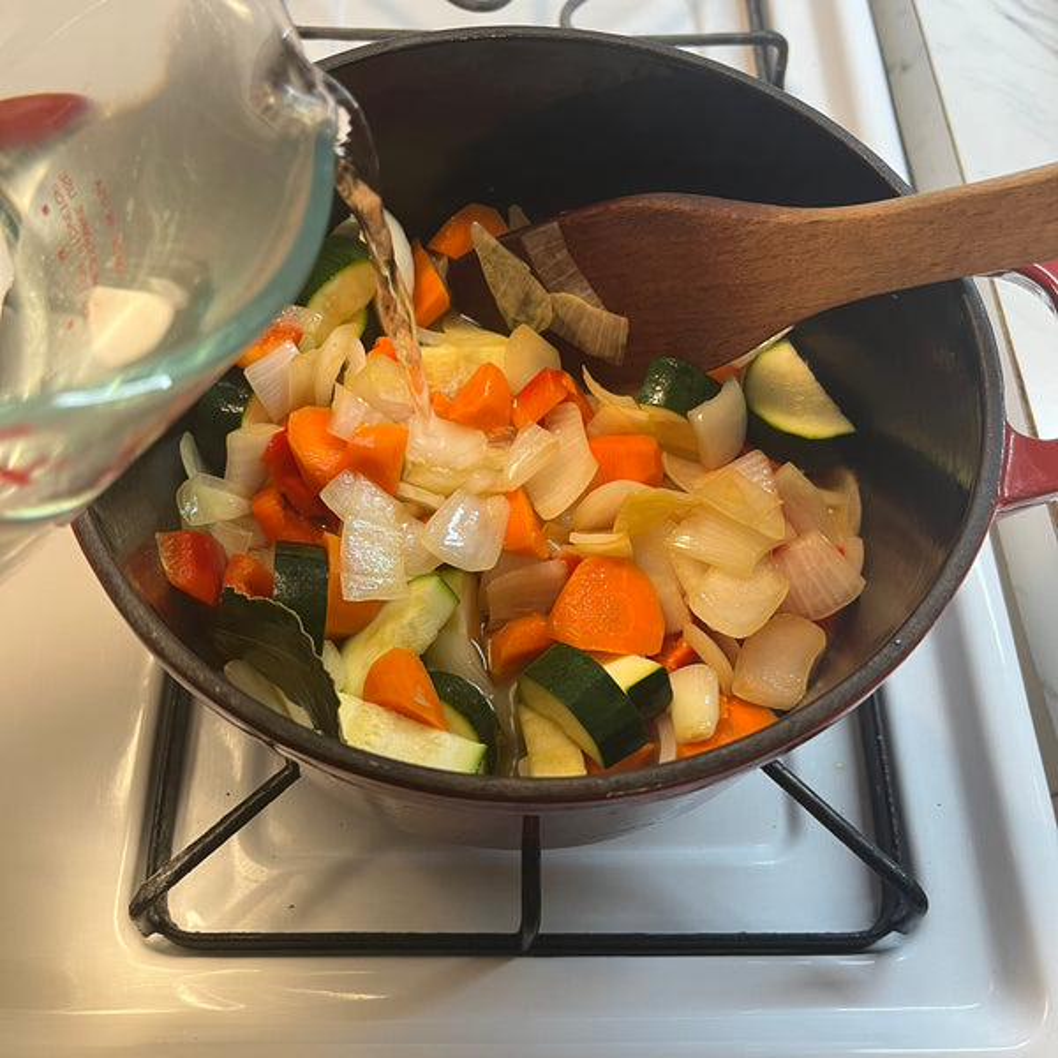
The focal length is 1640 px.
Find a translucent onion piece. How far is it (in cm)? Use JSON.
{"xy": [369, 538], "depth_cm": 47.9}
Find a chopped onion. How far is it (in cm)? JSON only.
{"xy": [563, 464], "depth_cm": 50.7}
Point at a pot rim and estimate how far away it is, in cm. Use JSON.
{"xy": [646, 774], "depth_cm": 37.9}
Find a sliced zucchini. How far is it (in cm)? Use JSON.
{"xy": [404, 737], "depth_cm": 44.1}
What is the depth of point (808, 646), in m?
0.48
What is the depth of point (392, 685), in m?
0.45
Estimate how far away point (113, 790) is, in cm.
48.3
